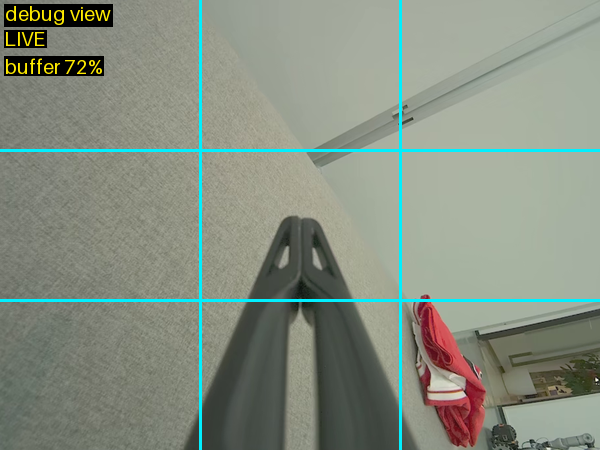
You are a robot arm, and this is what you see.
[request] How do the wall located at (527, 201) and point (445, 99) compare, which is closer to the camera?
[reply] point (445, 99)
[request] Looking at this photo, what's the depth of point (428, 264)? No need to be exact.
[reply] about 1042 millimetres
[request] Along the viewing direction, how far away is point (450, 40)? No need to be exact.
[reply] about 606 millimetres
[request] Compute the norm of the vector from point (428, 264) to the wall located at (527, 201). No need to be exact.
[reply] about 327 millimetres
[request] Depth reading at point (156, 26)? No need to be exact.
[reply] about 248 millimetres
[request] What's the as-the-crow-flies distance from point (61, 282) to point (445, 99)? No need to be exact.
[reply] about 748 millimetres
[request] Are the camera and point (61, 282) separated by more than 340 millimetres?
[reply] no
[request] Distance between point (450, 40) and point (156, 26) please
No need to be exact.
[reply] about 575 millimetres
